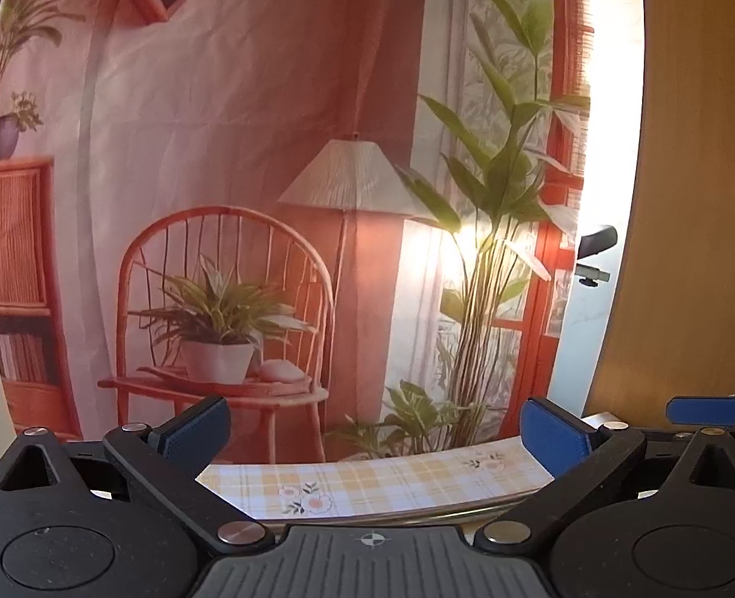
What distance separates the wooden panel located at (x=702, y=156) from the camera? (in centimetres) 60.8 cm
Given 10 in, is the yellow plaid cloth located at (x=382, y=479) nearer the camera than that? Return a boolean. False
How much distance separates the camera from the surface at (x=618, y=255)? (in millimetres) 1048 mm
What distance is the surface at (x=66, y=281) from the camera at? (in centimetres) 72.0 cm
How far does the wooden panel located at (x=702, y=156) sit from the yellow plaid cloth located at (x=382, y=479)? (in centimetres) 75.9 cm
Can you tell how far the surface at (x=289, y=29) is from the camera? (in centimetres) 67.0 cm
